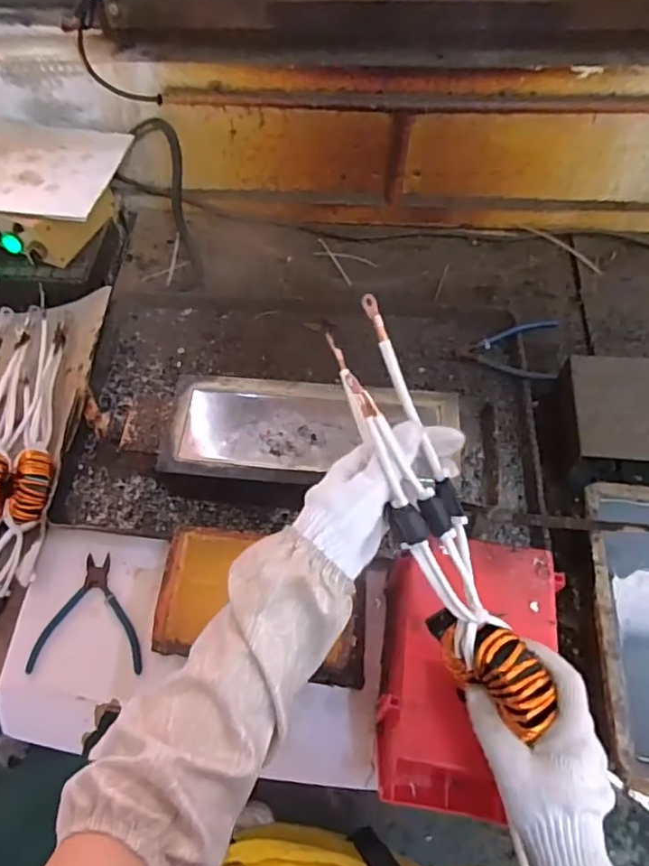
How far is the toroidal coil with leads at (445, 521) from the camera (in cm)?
42.3
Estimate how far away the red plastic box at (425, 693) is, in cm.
53.6
